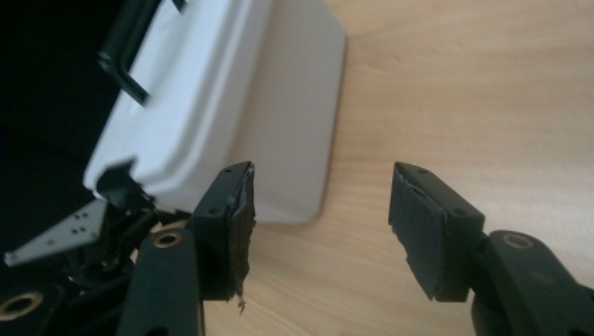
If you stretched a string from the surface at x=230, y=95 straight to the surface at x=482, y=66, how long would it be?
Roughly 180 millimetres in a straight line.
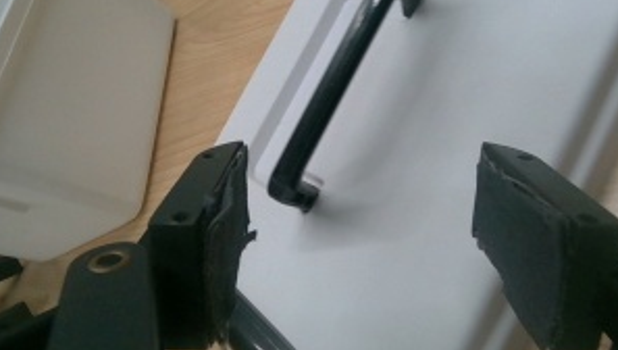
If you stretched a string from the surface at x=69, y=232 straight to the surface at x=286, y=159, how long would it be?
Roughly 258 millimetres in a straight line.
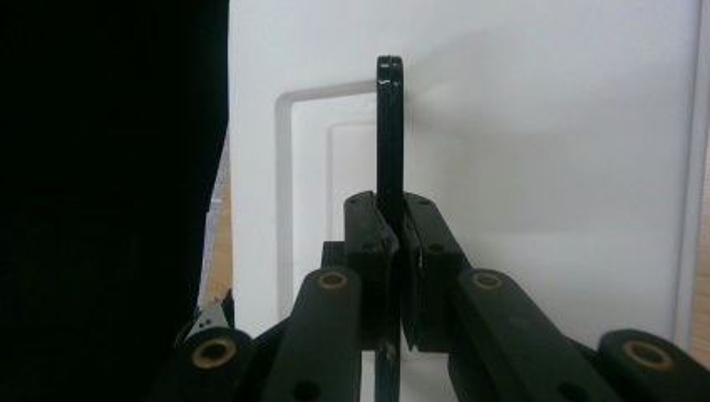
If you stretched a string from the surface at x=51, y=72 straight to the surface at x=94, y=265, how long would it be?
Roughly 537 millimetres in a straight line.
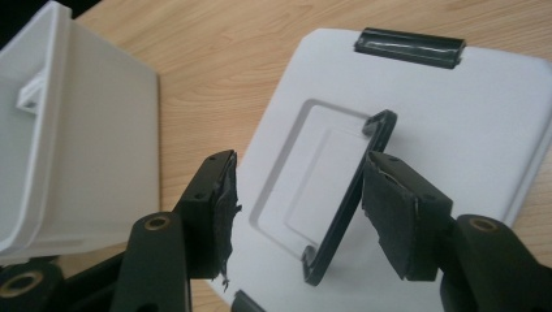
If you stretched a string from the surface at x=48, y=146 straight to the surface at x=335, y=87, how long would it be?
Roughly 229 millimetres in a straight line.
